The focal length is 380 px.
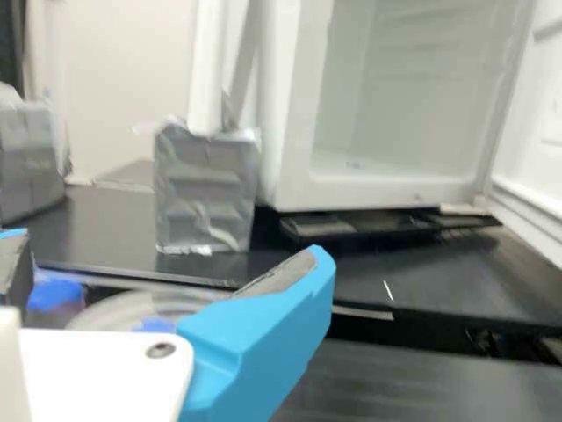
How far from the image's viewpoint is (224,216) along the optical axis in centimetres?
36.7

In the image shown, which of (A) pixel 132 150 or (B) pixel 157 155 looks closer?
(B) pixel 157 155

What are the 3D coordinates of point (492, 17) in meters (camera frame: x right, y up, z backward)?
(0.262, 0.245, -0.489)

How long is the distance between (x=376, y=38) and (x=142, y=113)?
67.5 cm

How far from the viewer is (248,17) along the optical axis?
0.42 metres

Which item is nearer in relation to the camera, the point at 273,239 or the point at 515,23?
the point at 273,239

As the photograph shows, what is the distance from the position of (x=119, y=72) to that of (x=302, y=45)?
2.801 ft

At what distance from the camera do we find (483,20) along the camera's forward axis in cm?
50.3

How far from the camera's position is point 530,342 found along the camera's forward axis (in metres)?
0.30

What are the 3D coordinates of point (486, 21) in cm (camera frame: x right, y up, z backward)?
(26.0, 24.3, -49.8)

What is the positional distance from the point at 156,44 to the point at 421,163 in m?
0.78

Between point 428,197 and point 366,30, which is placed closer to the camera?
point 428,197

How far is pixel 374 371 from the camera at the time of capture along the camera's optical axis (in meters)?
0.21

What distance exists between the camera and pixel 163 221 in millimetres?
357

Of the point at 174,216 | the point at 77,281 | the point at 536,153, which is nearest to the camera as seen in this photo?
the point at 77,281

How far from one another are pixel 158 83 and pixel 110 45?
0.492 ft

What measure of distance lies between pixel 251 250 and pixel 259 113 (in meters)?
0.14

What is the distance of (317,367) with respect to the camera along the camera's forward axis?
208mm

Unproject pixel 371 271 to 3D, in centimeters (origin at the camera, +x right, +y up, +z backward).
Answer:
(8.3, -5.7, -36.2)

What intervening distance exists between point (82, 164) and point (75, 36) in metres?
0.34

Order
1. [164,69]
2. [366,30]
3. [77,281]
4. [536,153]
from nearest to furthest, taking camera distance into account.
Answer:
[77,281] → [536,153] → [366,30] → [164,69]

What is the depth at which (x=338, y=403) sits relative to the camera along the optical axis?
18.4 centimetres

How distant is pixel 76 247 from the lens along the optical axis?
14.29 inches
